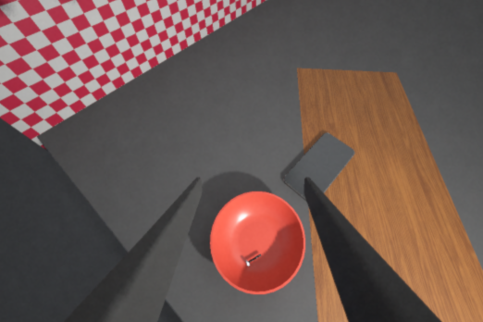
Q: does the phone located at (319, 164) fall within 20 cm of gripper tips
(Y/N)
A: N
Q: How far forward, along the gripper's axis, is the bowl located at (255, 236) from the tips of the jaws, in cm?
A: approx. 21.0 cm
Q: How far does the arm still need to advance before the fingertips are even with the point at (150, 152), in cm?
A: approx. 33.8 cm
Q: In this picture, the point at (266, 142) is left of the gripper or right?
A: right
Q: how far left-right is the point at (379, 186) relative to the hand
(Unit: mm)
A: right 250 mm
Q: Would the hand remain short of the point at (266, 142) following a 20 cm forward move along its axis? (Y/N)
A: Y
